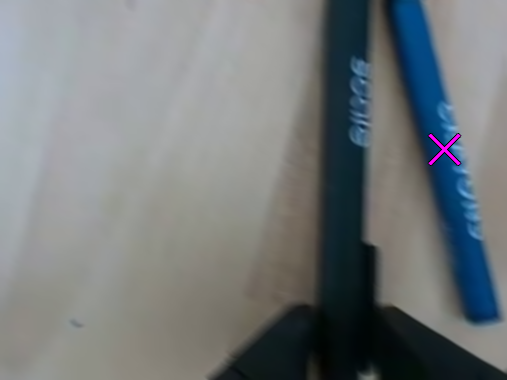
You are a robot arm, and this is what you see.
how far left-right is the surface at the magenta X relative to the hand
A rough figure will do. 2 cm to the right
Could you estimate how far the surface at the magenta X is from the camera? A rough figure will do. About 9 cm
